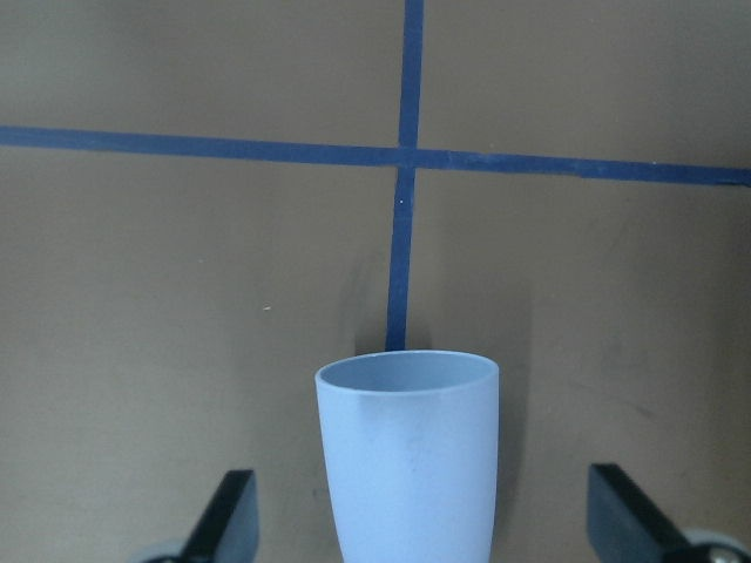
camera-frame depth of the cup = 8 in
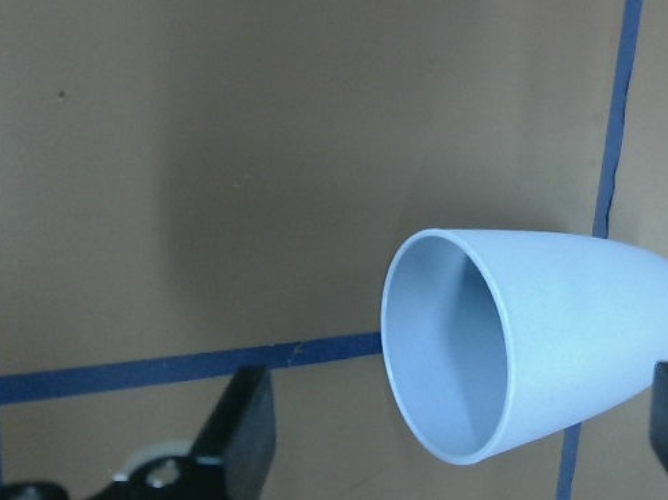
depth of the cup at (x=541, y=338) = 7 in
